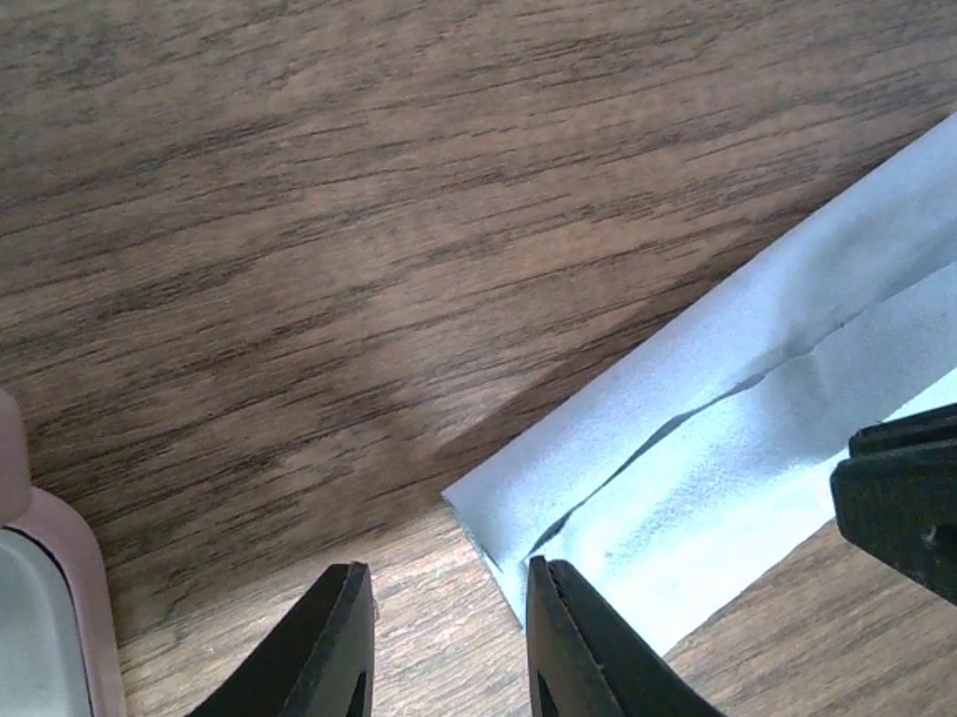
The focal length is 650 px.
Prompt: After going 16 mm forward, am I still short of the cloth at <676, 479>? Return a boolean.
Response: True

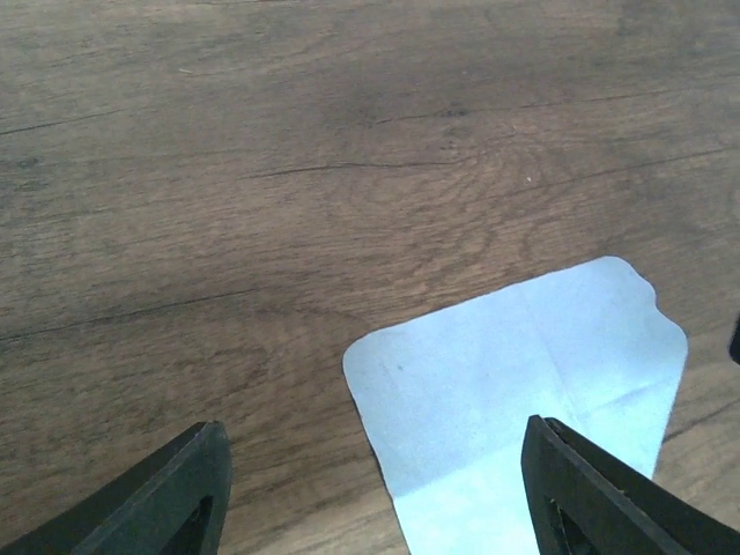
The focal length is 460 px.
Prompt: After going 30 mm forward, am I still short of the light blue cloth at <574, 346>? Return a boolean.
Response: True

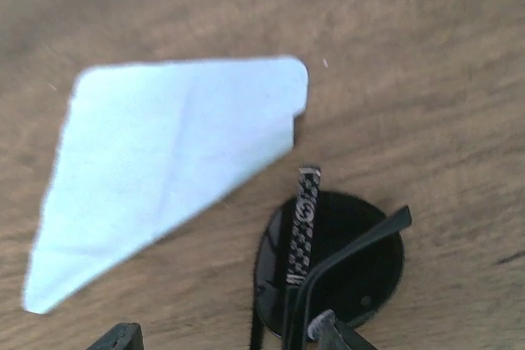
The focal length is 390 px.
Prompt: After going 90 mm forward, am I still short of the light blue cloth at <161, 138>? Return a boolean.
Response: True

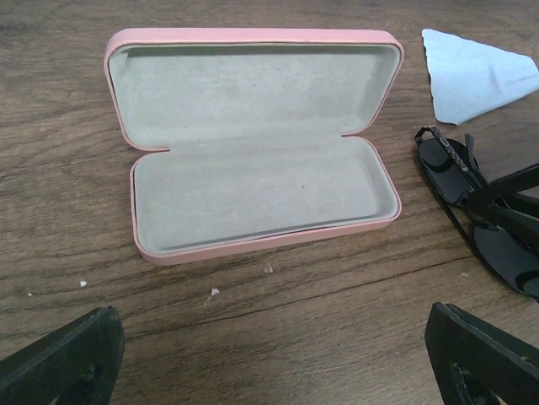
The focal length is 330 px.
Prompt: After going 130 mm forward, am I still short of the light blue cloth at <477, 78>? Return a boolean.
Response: True

